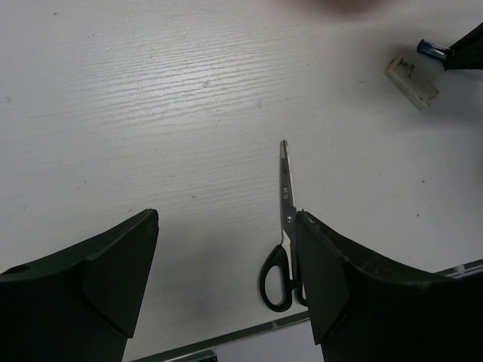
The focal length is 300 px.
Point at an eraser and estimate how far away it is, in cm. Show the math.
Location: (401, 71)
Opposite edges: (391, 61), (432, 102)
Apparent size = sqrt((432 - 391)**2 + (102 - 61)**2) = 58 px
Physical size ~ 5.6 cm
Depth = focal length * physical size / apparent size = 300 * 5.6 / 58 = 29.0 cm
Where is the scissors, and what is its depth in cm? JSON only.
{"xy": [282, 256], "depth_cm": 27.4}
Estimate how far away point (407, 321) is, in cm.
5.5
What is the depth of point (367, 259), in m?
0.085
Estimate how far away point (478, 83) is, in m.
0.300
